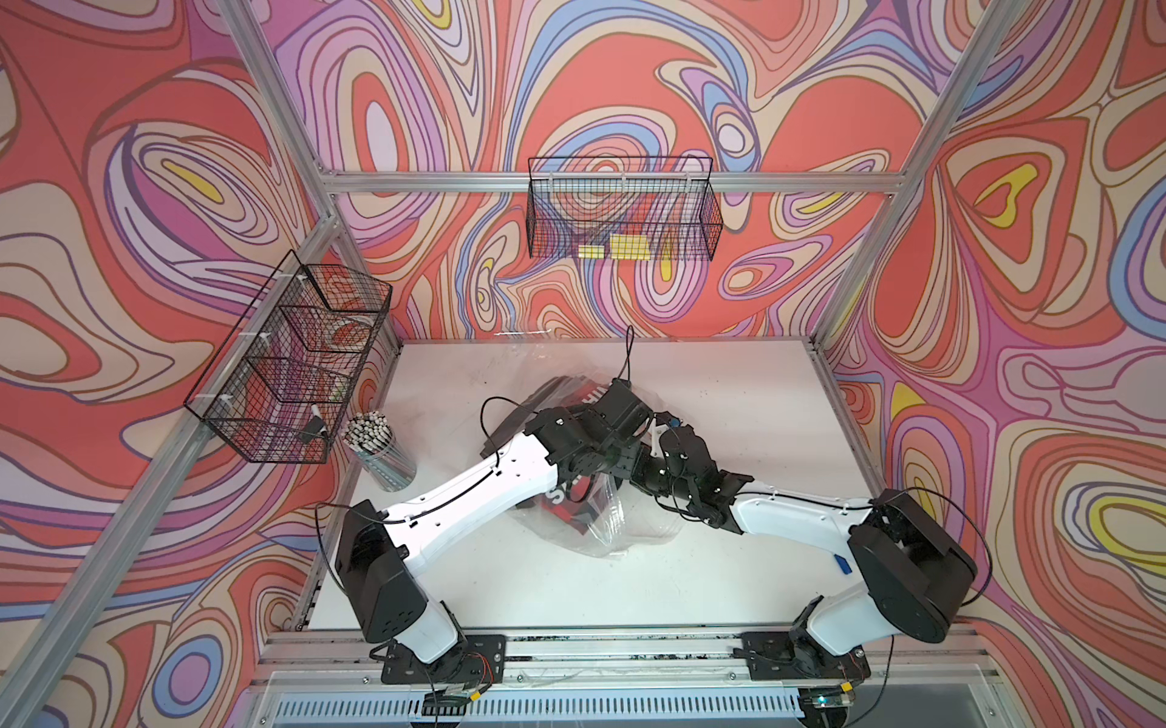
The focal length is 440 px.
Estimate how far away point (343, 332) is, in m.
0.885
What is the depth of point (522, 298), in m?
1.163
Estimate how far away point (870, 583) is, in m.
0.463
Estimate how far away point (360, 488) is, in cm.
95.4
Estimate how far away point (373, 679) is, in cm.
73.4
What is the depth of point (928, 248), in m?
0.860
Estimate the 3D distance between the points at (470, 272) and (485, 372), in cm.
25.6
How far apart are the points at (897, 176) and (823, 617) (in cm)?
86.7
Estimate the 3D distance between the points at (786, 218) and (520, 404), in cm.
73.9
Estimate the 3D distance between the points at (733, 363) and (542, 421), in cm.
84.9
